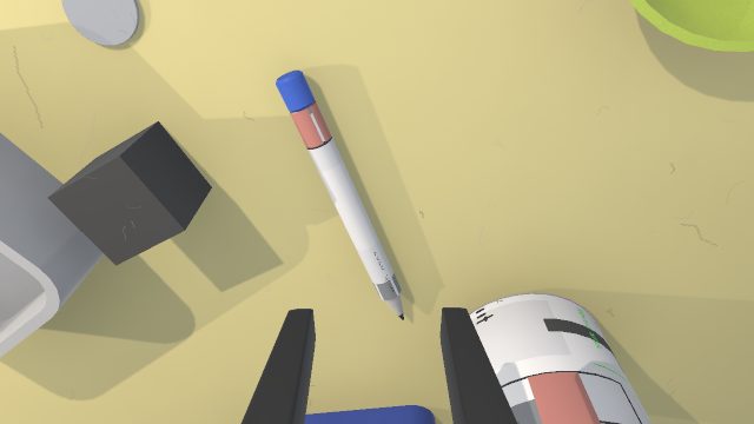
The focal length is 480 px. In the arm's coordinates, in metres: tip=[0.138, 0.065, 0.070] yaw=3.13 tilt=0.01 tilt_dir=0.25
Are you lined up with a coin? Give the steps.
Coin: pixel (104, 19)
Going straight down, the gripper lands at: (377, 140)
Offset right in the image ≈ -0.090 m
Offset up in the image ≈ 0.044 m
Image right, in the arm's axes = (cos(yaw), sin(yaw)) = (cos(3.13), sin(3.13)) = (-1.000, 0.012)
Image up, in the arm's axes = (-sin(yaw), cos(yaw)) = (-0.012, -1.000)
Move = offset right · image right + offset up · image up = -0.090 · (-1.000, 0.012) + 0.044 · (-0.012, -1.000) = (0.089, -0.045) m
New position = tip + move = (0.138, 0.065) + (0.089, -0.045) = (0.227, 0.020) m
Distance to move = √(0.089² + (-0.045)²) = 0.100 m
Lined up (within 0.02 m)? 0.100 ≥ 0.02, so no
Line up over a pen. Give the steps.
Pen: pixel (339, 185)
Going straight down, the gripper lands at: (377, 140)
Offset right in the image ≈ -0.015 m
Offset up in the image ≈ -0.014 m
Image right, in the arm's axes = (cos(yaw), sin(yaw)) = (cos(3.13), sin(3.13)) = (-1.000, 0.012)
Image up, in the arm's axes = (-sin(yaw), cos(yaw)) = (-0.012, -1.000)
Move = offset right · image right + offset up · image up = -0.015 · (-1.000, 0.012) + (-0.014) · (-0.012, -1.000) = (0.015, 0.014) m
New position = tip + move = (0.138, 0.065) + (0.015, 0.014) = (0.153, 0.079) m
Distance to move = √(0.015² + 0.014²) = 0.021 m
Lined up before moving (within 0.02 m)? 0.021 ≥ 0.02, so no
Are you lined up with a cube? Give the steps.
Cube: pixel (134, 194)
Going straight down, the gripper lands at: (377, 140)
Offset right in the image ≈ -0.080 m
Offset up in the image ≈ -0.006 m
Image right, in the arm's axes = (cos(yaw), sin(yaw)) = (cos(3.13), sin(3.13)) = (-1.000, 0.012)
Image up, in the arm's axes = (-sin(yaw), cos(yaw)) = (-0.012, -1.000)
Move = offset right · image right + offset up · image up = -0.080 · (-1.000, 0.012) + (-0.006) · (-0.012, -1.000) = (0.080, 0.005) m
New position = tip + move = (0.138, 0.065) + (0.080, 0.005) = (0.218, 0.070) m
Distance to move = √(0.080² + 0.005²) = 0.080 m
Lined up (within 0.02 m)? 0.080 ≥ 0.02, so no
